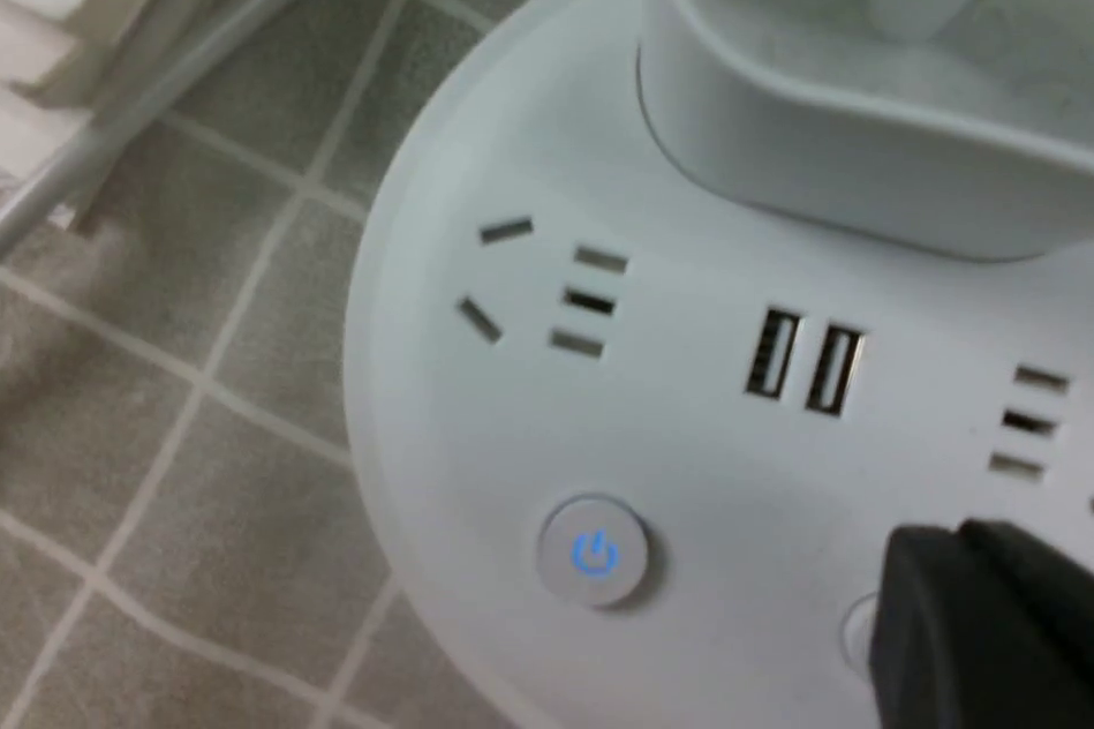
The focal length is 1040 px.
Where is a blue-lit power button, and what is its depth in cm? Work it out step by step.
Position in the image: (594, 540)
Endpoints: (592, 496), (592, 606)
Span in the image = 606 - 496 = 110 px
Real span ~ 1.6 cm
Depth = focal length * real span / span in the image = 1040 * 1.6 / 110 = 15.1 cm
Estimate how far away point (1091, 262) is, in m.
0.15
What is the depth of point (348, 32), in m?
0.18
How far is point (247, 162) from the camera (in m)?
0.18
